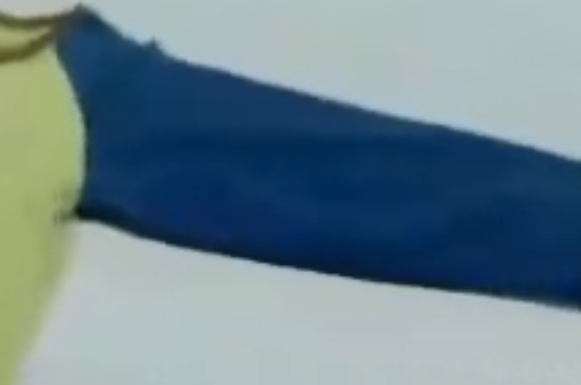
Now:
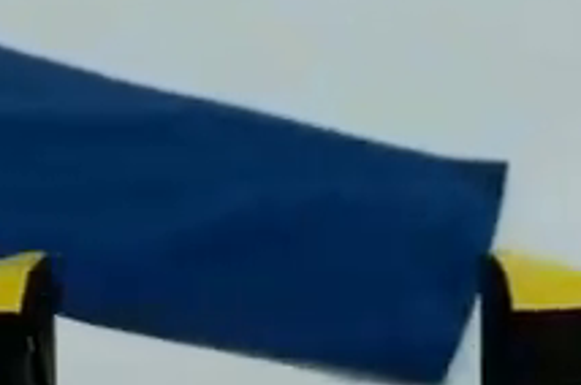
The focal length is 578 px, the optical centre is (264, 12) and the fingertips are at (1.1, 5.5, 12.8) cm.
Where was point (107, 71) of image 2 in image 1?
[339, 99]
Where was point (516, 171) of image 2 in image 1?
out of view
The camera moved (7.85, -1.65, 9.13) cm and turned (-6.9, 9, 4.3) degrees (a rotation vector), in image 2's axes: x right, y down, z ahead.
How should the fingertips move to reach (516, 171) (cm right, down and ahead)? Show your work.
In image 1: out of view, so can't triangulate
Depth ≈ 19.8 cm
Right of the camera ≈ 9.5 cm
Down from the camera ≈ 6.0 cm
Offset = (right, down, depth) − fingertips = (9.5, 6.0, 19.8) − (1.1, 5.5, 12.8) = (8.4, 0.5, 7.0) cm
Between the fingers? no
